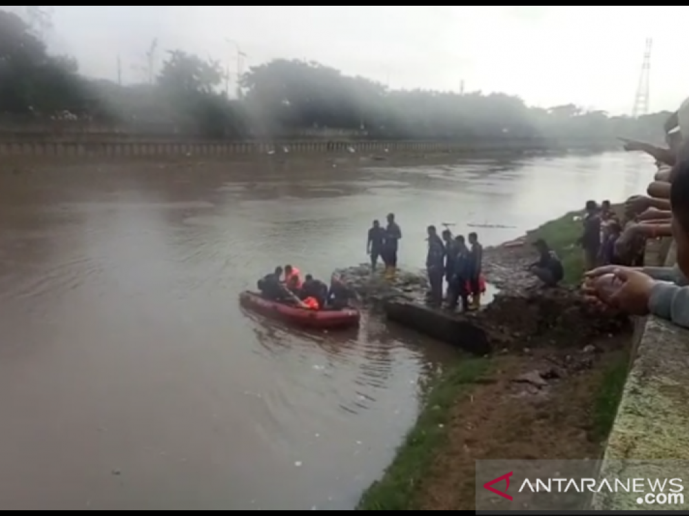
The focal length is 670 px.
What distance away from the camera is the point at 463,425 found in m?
4.70

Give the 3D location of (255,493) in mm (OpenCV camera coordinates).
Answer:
(-559, 1477, 4217)

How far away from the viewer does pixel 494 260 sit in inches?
474

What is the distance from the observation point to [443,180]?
30.2 m

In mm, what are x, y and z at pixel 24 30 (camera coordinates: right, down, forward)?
(-12225, -8707, 25601)

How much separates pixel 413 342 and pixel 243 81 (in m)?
36.9

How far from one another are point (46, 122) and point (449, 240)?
23.1 m

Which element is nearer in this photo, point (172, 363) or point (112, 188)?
point (172, 363)

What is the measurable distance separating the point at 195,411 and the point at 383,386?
5.67ft

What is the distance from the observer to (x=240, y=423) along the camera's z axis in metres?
5.26

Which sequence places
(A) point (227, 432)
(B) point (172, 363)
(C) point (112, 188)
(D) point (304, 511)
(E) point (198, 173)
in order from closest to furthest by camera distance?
(D) point (304, 511), (A) point (227, 432), (B) point (172, 363), (C) point (112, 188), (E) point (198, 173)

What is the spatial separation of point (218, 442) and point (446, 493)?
194 centimetres

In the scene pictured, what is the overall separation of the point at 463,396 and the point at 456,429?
0.76m

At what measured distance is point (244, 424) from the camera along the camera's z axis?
17.2 feet

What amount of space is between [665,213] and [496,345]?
18.1ft

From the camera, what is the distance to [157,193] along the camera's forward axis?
2098 cm

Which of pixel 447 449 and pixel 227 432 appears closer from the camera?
pixel 447 449

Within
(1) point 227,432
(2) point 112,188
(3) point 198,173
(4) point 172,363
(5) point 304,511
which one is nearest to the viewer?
(5) point 304,511

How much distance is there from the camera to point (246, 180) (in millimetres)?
26475

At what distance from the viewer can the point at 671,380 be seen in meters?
1.76

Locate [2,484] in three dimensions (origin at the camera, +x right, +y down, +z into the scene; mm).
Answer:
(-2203, 1457, 4308)

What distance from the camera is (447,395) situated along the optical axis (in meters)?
5.44

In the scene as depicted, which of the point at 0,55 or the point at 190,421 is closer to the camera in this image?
the point at 190,421
